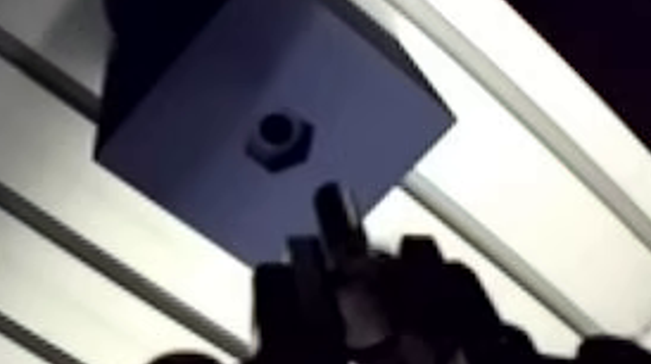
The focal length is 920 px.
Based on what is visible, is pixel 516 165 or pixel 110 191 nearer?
pixel 110 191

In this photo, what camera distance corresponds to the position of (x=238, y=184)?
0.260 metres

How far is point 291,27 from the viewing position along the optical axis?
0.242 m

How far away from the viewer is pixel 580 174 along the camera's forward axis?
36.9 cm

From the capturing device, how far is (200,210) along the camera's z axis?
0.860ft

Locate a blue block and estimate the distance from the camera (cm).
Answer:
[255,84], 24.7 cm

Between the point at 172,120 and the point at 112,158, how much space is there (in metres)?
0.020

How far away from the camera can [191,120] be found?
0.249 metres

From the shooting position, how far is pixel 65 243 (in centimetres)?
34.3

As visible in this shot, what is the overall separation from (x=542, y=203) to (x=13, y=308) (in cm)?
21.7

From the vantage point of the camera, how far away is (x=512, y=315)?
389mm

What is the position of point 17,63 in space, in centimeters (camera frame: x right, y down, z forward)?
(-10.7, -4.2, 30.6)

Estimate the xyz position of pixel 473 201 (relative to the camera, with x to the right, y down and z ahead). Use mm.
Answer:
(59, 7, 358)

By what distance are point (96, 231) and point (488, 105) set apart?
156mm

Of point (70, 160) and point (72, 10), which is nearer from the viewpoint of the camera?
point (72, 10)

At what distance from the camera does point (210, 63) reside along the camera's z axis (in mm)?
242

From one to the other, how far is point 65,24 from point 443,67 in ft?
0.445

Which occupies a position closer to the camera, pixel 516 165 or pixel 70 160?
pixel 70 160
